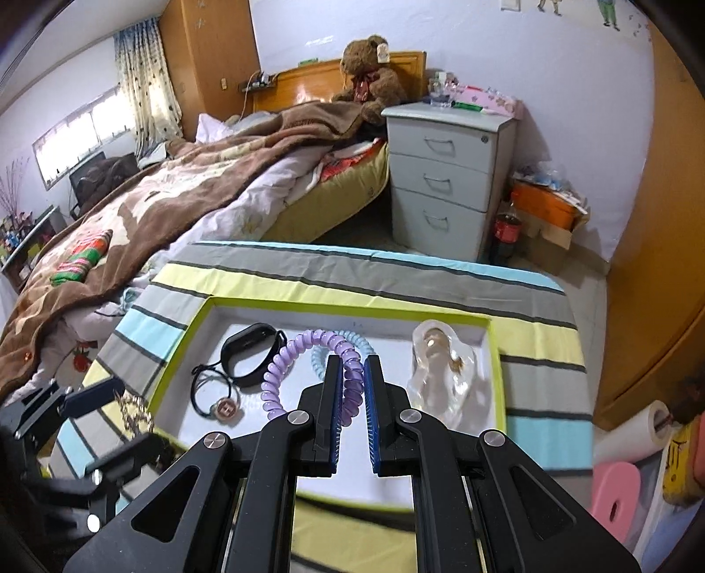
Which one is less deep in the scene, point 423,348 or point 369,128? Point 423,348.
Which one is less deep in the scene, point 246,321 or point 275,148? Point 246,321.
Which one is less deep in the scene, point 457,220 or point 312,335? Point 312,335.
